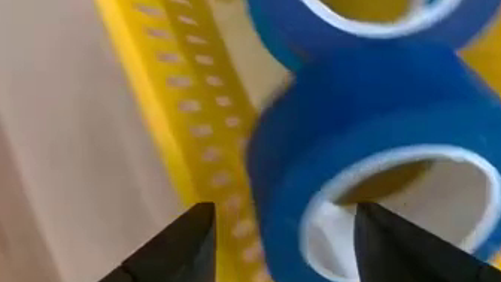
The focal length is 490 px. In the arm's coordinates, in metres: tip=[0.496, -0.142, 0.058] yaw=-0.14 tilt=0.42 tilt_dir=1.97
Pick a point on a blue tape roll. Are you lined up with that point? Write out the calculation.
Blue tape roll: at (401, 152)
Going straight down, the gripper lands at: (291, 220)
Gap right in the picture ≈ 0.023 m
Gap up in the picture ≈ 0.015 m
Picture right, in the arm's axes = (cos(yaw), sin(yaw)) = (cos(-0.14), sin(-0.14)) = (0.990, -0.140)
Picture up, in the arm's axes = (-sin(yaw), cos(yaw)) = (0.140, 0.990)
Move = gap right · picture right + gap up · picture up = 0.023 · (0.990, -0.140) + 0.015 · (0.140, 0.990) = (0.025, 0.012) m
Target = tip + move = (0.496, -0.142) + (0.025, 0.012) = (0.521, -0.130) m
Length of the move = √(0.025² + 0.012²) = 0.028 m
Lined up (within 0.02 m)? 0.028 ≥ 0.02, so no
